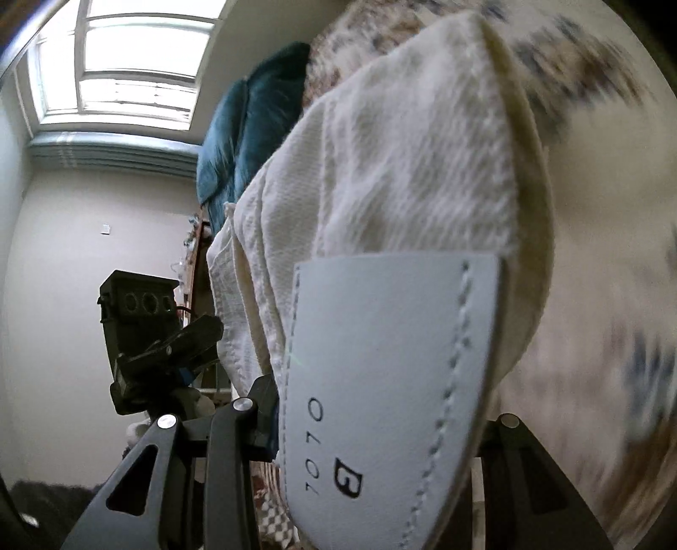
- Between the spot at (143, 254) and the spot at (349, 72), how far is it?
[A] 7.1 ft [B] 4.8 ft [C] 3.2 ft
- A
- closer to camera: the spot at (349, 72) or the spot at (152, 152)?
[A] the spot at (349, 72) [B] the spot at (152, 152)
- A
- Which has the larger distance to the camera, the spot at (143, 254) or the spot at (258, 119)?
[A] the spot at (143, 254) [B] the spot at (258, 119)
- A
